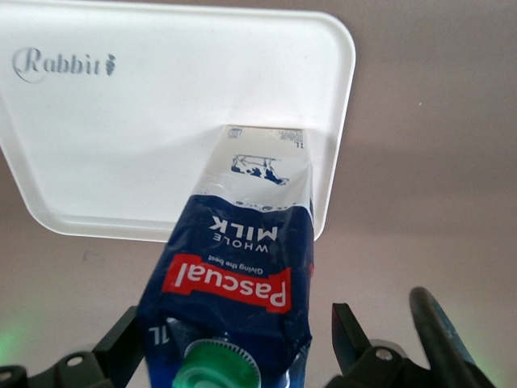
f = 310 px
Measure the sideways offset of the green cap @ <214, 364> from the jaws. No need to be exact. Don't use digits. -> six millimetres to the left
